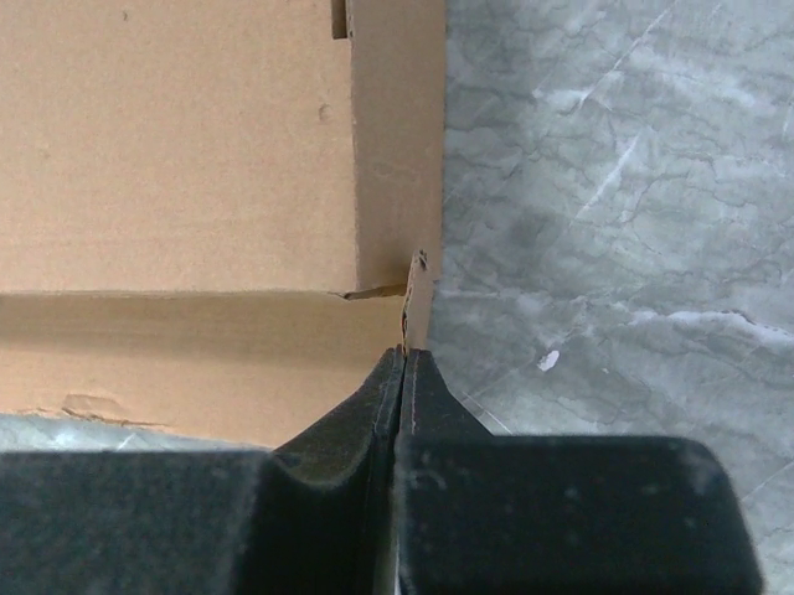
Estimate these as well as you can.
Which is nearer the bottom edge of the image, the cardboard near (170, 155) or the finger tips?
the finger tips
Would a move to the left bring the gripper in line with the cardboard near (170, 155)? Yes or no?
yes
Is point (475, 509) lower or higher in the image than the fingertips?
lower
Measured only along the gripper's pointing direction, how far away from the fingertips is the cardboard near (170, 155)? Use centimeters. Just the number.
4.0
